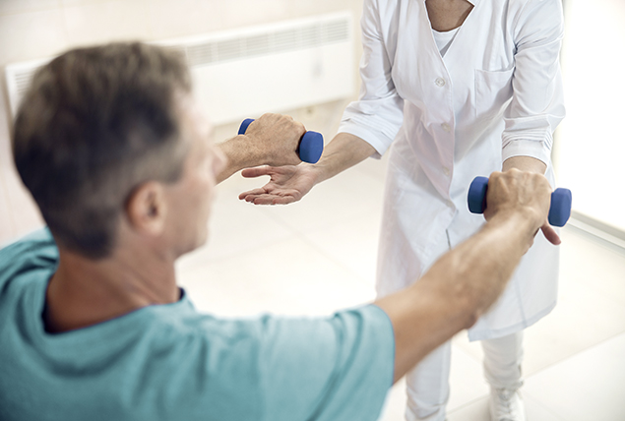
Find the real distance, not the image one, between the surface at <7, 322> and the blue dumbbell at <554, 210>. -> The actual distance between the surface at <7, 322> and the blue dumbbell at <554, 210> is close to 88.2 cm.
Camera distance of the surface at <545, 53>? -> The estimated depth of the surface at <545, 53> from the camera is 186.8 cm.
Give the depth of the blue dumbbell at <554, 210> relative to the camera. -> The blue dumbbell at <554, 210> is at a depth of 166.1 cm.
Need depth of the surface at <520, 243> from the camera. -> From where the picture was taken, the surface at <520, 243> is about 151.8 cm away.
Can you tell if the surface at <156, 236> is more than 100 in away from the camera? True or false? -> False.
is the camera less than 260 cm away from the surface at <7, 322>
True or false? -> True.
